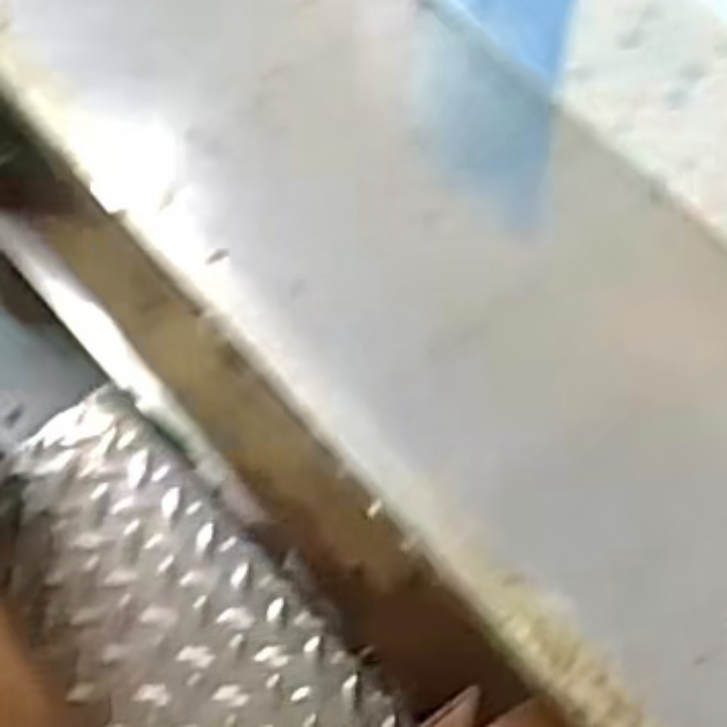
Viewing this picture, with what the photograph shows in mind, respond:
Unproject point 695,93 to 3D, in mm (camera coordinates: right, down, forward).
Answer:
(168, -137, 628)

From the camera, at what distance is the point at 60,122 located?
750 mm

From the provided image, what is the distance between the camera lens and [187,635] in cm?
96.4

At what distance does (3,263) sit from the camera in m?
1.438

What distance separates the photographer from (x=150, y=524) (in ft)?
3.252

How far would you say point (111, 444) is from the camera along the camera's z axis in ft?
3.317

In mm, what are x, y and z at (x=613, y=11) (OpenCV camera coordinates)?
(128, -180, 637)

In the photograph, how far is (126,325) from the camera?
54.16 inches

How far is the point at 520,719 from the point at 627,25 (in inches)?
13.90

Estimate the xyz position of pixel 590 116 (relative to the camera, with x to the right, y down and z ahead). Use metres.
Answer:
(0.133, -0.144, 0.726)

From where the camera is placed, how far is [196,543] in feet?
3.188

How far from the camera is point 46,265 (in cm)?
138.1

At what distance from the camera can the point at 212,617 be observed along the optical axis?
0.962 metres
